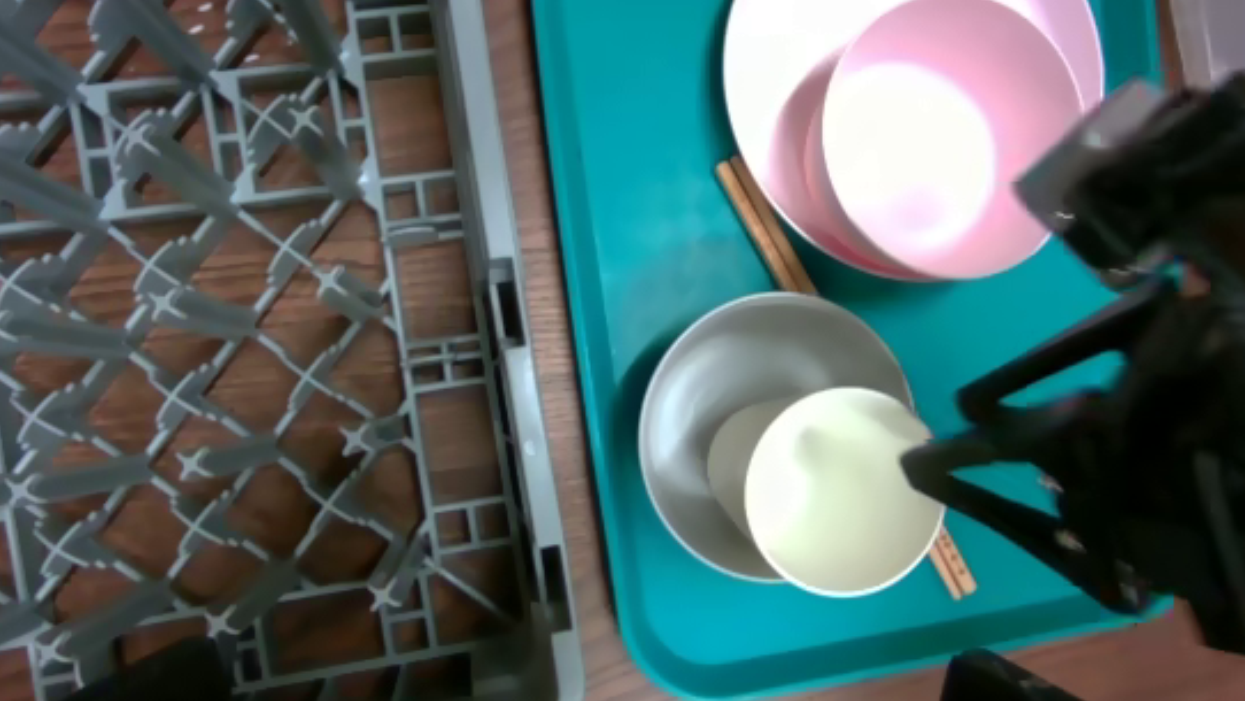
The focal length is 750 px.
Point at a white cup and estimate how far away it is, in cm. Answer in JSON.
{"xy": [807, 481], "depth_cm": 26.8}
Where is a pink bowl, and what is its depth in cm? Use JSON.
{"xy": [956, 109], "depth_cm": 35.8}
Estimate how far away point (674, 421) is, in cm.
34.3
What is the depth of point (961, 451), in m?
0.24
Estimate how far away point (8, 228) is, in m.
0.30
